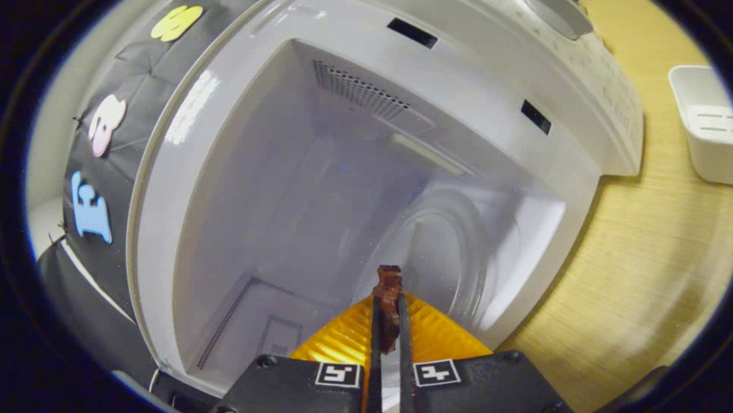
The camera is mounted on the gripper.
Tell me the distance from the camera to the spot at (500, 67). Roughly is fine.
3 inches.

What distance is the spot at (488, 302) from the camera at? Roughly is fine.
5 inches.

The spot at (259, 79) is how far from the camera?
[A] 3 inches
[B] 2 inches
A

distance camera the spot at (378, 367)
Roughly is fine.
3 inches.

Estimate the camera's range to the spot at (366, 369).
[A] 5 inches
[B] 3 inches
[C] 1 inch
B

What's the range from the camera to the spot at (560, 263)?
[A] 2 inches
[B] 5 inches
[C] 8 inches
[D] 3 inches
B

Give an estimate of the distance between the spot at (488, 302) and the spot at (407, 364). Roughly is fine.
4 inches.

